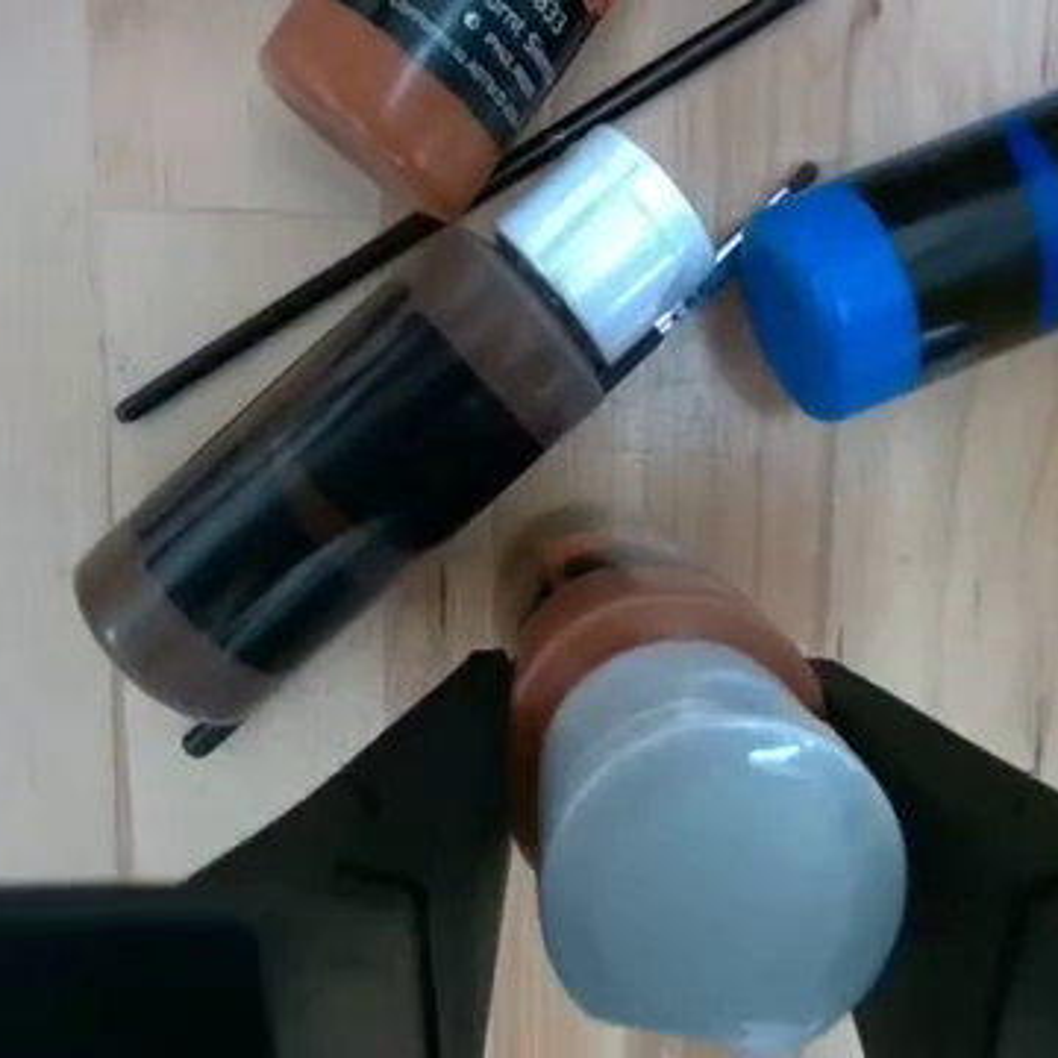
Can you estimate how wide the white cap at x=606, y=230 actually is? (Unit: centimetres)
2.2 centimetres
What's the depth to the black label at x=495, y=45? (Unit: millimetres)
123 millimetres
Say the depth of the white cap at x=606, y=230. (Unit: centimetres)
12.7 centimetres
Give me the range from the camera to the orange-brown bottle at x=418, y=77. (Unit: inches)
4.8 inches
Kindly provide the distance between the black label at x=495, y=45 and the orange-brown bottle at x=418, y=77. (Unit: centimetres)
1.1 centimetres
